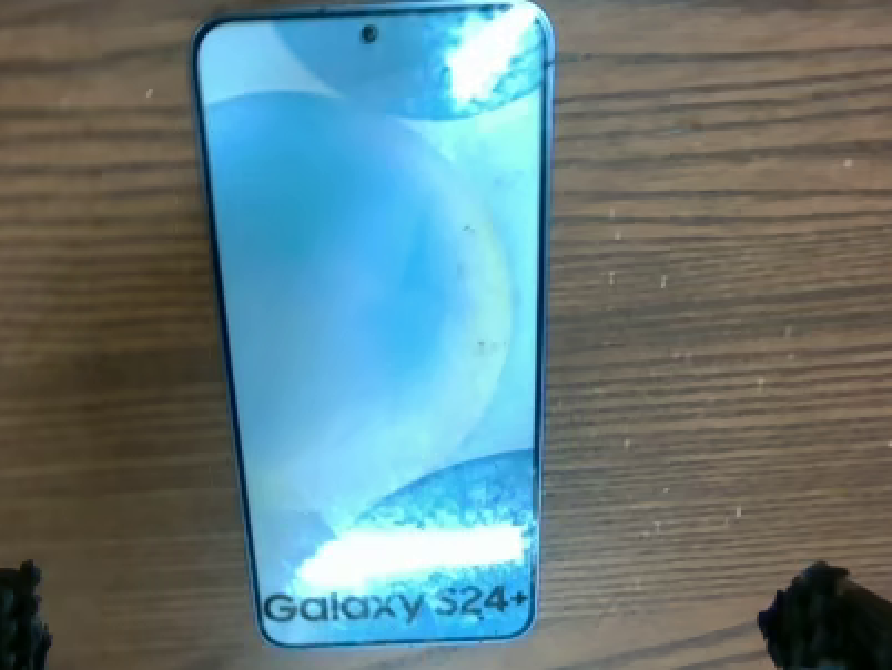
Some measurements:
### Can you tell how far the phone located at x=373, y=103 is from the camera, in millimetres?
Approximately 151 mm.

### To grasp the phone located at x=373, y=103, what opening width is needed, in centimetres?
About 7.5 cm across.

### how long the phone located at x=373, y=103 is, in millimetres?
Around 155 mm, longest side.

